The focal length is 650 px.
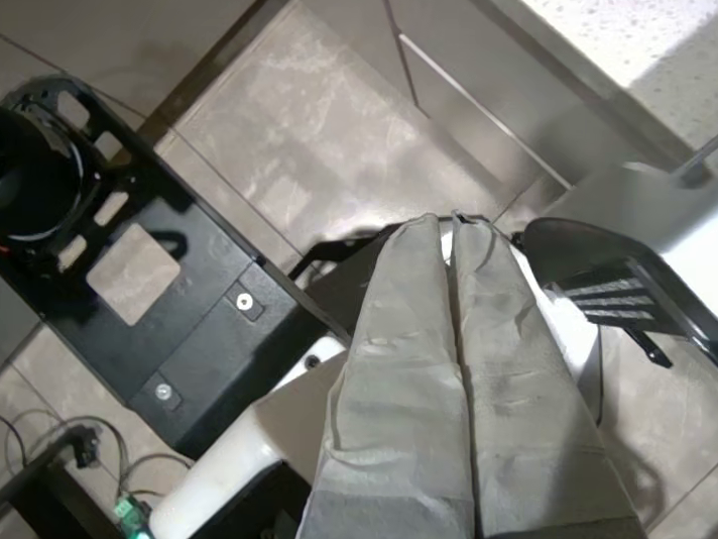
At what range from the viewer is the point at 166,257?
503 mm

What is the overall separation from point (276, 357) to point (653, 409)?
100.2cm

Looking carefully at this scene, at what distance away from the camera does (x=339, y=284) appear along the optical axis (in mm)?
1030

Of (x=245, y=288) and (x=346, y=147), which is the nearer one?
(x=245, y=288)

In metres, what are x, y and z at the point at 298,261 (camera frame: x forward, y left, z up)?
(1.257, 0.114, 0.014)

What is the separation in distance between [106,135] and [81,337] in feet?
0.525

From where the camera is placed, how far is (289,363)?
0.477 m

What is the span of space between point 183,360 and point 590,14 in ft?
1.214

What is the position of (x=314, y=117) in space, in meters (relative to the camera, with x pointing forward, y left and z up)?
(1.326, 0.090, 0.307)

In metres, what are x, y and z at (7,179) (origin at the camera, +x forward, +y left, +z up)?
(0.425, 0.225, 0.058)

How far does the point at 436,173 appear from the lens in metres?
1.261

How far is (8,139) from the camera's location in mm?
424

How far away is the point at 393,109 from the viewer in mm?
1281

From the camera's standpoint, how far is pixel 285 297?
48.1 centimetres

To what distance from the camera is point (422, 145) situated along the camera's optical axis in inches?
49.90

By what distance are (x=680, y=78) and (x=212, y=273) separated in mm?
344

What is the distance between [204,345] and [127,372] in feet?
0.213

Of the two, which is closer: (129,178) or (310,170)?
(129,178)

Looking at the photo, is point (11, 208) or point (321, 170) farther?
point (321, 170)

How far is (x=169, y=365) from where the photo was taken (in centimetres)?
49.6

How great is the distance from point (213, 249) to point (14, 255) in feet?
0.529
